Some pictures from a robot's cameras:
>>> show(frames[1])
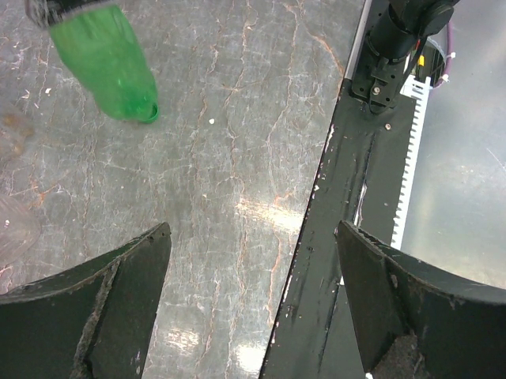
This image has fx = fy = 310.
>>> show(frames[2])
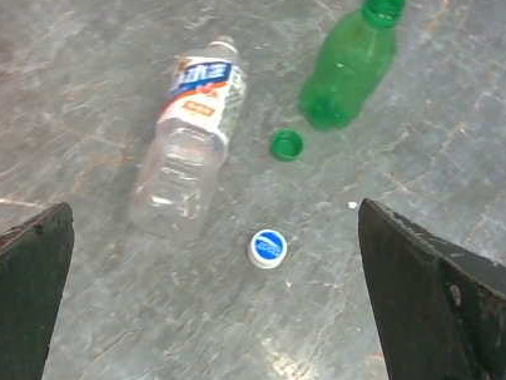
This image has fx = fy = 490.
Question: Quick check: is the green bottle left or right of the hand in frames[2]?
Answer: right

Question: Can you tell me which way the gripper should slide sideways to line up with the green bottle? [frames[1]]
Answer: left

